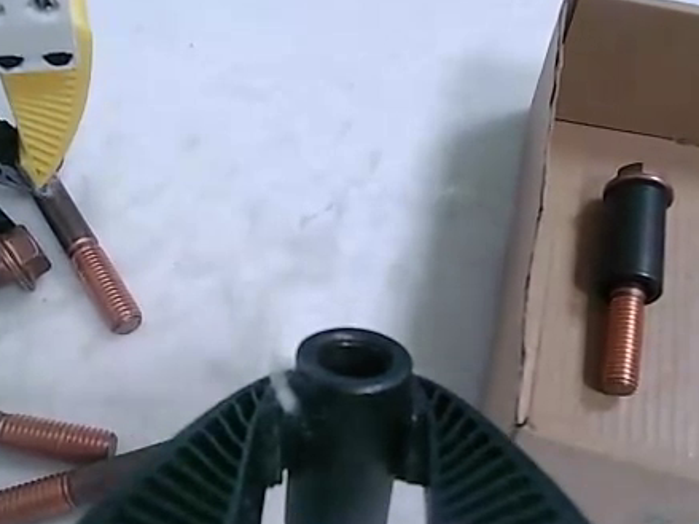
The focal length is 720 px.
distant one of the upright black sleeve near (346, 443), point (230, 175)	Point (230, 175)
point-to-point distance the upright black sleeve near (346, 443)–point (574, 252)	5.1in
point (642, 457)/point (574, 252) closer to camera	Point (642, 457)
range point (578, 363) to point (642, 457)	1.2in
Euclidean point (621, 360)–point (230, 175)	5.3in
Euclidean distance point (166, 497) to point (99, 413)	4.2in
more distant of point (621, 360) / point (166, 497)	Point (621, 360)
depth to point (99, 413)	7.6in
